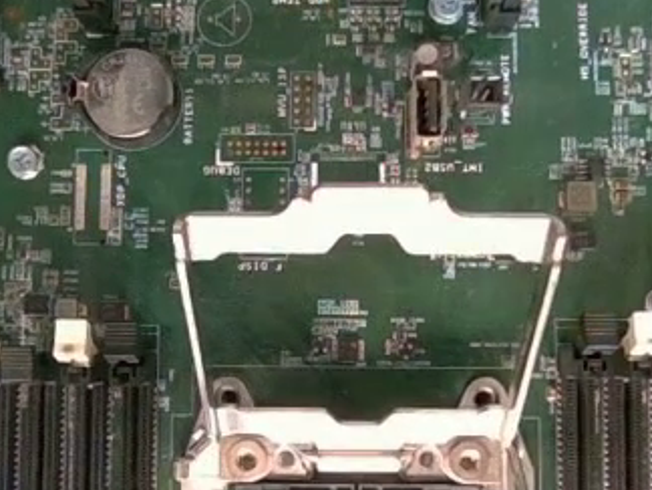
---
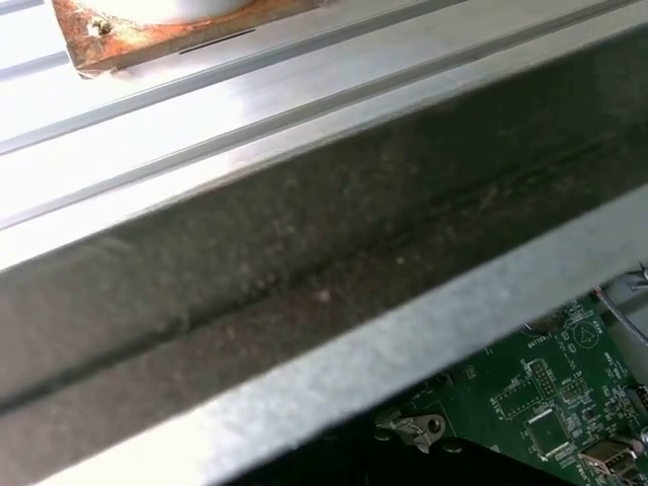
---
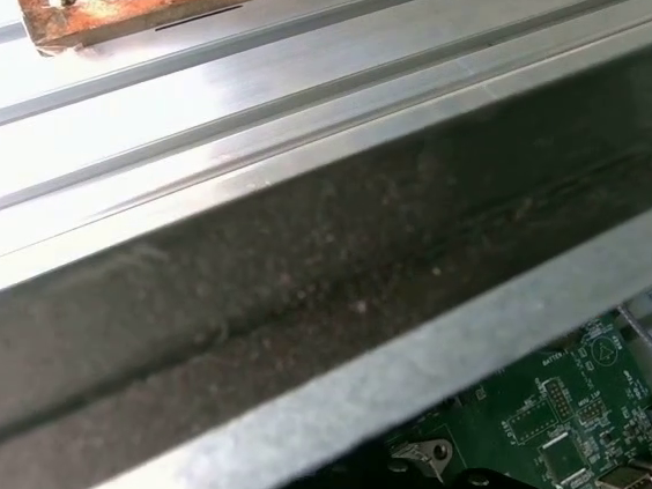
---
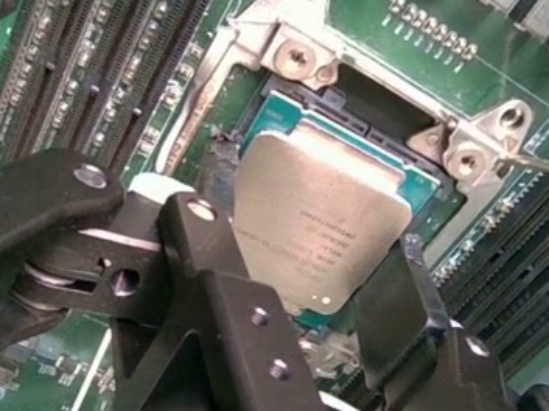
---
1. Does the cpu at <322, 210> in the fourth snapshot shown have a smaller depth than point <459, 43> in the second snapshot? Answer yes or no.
yes
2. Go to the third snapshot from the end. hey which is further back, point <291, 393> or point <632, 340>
point <632, 340>
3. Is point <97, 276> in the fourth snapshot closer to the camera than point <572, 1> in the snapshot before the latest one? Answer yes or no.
yes
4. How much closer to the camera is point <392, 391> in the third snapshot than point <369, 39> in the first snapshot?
152 millimeters
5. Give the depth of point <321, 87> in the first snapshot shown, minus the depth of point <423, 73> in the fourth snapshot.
42 millimeters
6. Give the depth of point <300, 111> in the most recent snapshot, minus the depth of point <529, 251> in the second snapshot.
107 millimeters
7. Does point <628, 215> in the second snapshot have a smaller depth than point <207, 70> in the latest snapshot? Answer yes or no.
yes
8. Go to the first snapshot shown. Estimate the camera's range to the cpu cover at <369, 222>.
approximately 176 millimeters
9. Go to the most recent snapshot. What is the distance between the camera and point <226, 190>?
approximately 126 millimeters
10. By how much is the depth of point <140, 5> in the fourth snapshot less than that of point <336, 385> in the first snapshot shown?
43 millimeters
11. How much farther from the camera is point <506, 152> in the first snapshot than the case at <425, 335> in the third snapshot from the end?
150 millimeters
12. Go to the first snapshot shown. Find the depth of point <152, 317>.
approximately 175 millimeters
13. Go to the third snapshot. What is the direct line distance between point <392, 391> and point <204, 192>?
approximately 189 millimeters
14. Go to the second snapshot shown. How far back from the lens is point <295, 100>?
approximately 220 millimeters
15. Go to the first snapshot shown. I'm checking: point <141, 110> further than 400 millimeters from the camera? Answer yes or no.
no
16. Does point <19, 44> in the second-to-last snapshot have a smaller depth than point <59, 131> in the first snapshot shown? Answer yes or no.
no
